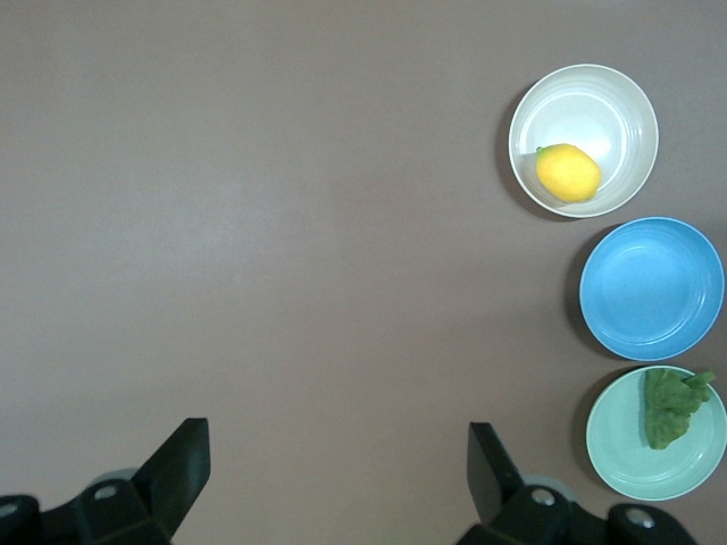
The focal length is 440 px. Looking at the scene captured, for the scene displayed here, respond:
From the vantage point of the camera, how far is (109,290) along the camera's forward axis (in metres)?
0.617

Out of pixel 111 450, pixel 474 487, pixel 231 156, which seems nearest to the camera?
pixel 474 487

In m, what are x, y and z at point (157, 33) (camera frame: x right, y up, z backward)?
(-0.281, 0.327, -0.585)

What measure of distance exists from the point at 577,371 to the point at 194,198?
1.946 ft

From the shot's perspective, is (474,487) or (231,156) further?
(231,156)

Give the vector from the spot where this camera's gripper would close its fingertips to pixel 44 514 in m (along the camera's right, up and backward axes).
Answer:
(-0.069, 0.004, 0.057)

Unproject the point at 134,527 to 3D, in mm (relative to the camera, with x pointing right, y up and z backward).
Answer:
(-50, -54, -94)

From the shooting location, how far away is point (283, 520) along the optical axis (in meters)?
0.648

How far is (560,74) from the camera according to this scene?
569 mm

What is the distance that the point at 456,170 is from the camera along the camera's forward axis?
602mm

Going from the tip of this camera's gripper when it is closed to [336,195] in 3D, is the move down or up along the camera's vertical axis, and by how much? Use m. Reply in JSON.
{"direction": "up", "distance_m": 0.174}

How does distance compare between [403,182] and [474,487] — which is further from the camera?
[403,182]

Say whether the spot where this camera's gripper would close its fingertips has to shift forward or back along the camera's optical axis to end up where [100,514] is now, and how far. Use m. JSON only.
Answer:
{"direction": "back", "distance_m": 0.064}

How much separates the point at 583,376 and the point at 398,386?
267mm

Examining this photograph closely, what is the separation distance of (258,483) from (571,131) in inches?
26.22

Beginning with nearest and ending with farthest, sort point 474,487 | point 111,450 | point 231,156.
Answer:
1. point 474,487
2. point 231,156
3. point 111,450

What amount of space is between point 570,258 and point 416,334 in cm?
24.1

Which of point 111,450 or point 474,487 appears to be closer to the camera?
point 474,487

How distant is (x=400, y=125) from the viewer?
0.597 meters

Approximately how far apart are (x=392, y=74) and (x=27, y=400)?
2.276ft

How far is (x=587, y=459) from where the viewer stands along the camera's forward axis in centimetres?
64.1

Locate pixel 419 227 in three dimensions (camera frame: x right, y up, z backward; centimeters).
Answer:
(7.3, 6.9, -61.0)

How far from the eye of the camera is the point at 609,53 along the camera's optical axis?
587mm

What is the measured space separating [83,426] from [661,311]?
0.843 m

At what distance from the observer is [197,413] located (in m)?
0.634

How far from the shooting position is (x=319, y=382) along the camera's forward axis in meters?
0.629

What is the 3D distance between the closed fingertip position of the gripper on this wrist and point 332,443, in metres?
0.508
